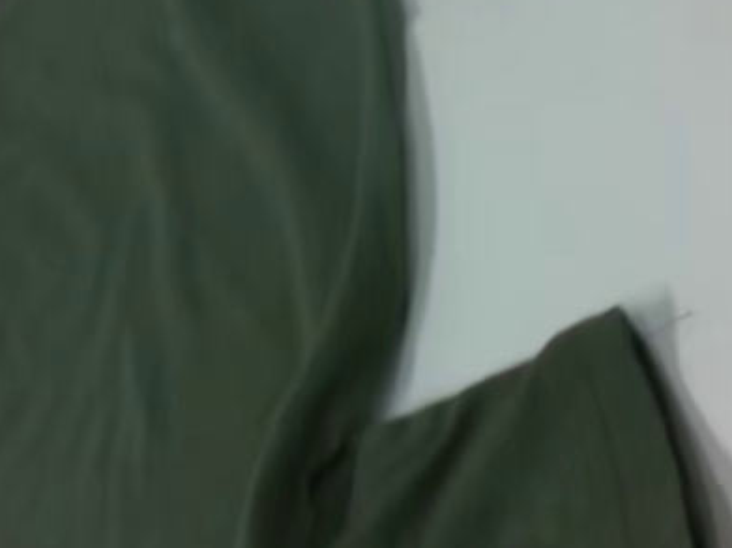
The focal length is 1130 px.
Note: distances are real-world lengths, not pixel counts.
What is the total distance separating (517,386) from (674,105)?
0.084 m

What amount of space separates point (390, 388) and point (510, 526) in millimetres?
60

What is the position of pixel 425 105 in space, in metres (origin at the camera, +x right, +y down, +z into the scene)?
(0.019, -0.053, 0.358)

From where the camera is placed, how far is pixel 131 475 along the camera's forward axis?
369mm

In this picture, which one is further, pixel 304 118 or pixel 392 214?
pixel 304 118

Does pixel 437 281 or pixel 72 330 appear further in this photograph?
pixel 72 330

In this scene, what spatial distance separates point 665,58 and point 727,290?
0.239ft

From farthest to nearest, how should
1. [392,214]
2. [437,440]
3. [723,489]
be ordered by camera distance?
[392,214], [437,440], [723,489]

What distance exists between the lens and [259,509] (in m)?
0.317

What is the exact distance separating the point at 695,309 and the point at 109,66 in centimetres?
33.3

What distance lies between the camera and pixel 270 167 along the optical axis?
394 millimetres

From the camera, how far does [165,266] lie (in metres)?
0.412

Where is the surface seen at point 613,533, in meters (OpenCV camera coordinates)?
(0.053, 0.056, 0.251)

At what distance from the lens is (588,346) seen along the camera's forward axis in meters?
0.273

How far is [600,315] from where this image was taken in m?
0.278

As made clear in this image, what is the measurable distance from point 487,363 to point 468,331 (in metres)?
0.012

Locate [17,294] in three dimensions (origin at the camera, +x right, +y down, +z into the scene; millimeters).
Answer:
(-148, 9, 480)

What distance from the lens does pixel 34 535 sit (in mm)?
392

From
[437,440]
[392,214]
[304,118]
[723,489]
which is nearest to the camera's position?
[723,489]

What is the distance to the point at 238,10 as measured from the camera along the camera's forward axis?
0.458 meters

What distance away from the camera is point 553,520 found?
10.24 inches

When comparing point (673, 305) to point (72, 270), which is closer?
point (673, 305)

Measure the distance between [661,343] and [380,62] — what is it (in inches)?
6.11
